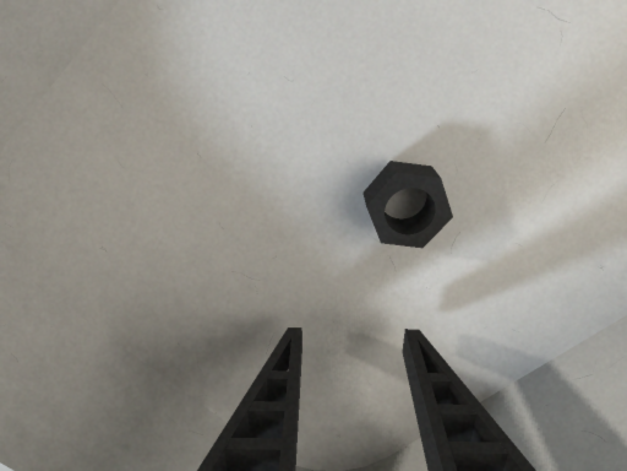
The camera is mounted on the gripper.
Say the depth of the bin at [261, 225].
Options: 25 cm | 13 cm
13 cm
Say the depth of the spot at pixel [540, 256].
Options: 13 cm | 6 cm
13 cm
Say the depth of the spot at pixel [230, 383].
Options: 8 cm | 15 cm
15 cm
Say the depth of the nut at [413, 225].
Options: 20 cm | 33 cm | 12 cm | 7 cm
12 cm
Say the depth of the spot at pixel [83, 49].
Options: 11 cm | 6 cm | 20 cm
11 cm
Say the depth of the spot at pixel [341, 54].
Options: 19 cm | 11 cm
11 cm
